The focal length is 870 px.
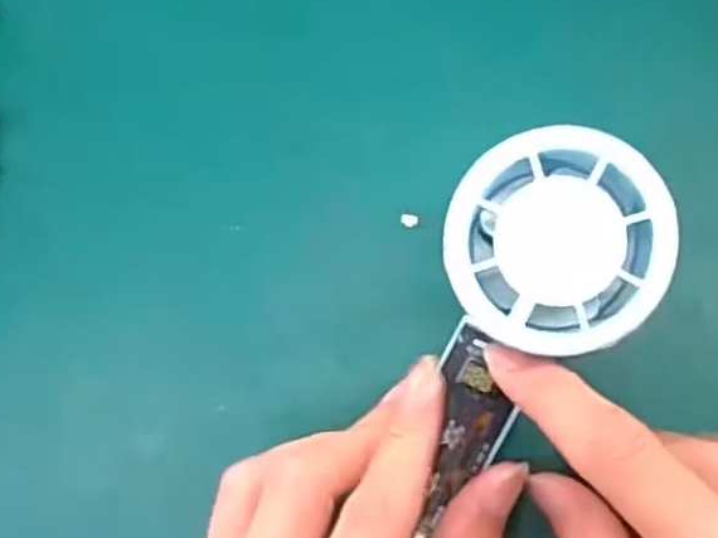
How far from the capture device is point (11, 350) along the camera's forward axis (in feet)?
0.967

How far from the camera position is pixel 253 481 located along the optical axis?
9.03 inches

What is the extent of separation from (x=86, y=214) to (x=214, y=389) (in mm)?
74

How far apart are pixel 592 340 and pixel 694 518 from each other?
52mm

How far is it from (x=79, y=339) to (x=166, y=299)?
33 mm

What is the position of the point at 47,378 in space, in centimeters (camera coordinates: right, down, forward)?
(-10.6, 3.8, 29.4)

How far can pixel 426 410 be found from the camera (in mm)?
226

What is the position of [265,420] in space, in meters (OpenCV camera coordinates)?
(-0.031, 0.051, 0.283)

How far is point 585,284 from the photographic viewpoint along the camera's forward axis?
0.721 feet

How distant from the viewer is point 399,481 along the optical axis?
214 mm

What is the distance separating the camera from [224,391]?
0.942 ft

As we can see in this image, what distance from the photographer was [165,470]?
0.288 metres

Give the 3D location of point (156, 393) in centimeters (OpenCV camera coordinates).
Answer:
(-6.8, 4.3, 29.1)

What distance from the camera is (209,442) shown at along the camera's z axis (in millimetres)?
286

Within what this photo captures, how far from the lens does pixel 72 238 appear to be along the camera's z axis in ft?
0.978
